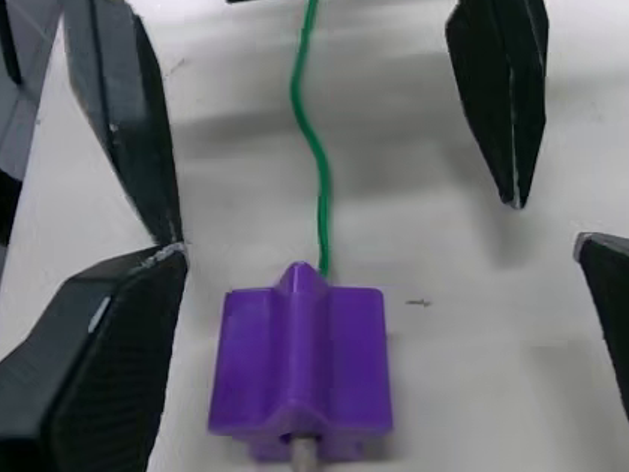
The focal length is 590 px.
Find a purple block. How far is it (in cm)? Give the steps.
Location: (303, 354)
Endpoints: (300, 262), (300, 433)
Size in pixels = 433 − 262 = 171 px
True size ≈ 3.2 cm
Distance = focal length × true size / size in pixels = 590 × 3.2 / 171 = 11.0 cm
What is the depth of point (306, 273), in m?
0.115
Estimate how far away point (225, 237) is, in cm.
15.4
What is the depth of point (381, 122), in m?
0.179
